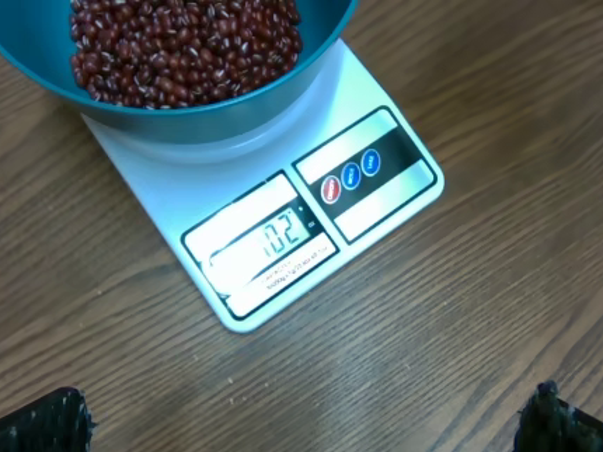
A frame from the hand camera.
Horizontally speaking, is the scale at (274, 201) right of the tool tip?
no
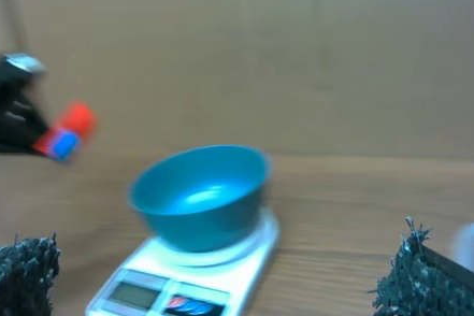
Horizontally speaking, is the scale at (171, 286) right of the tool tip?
no
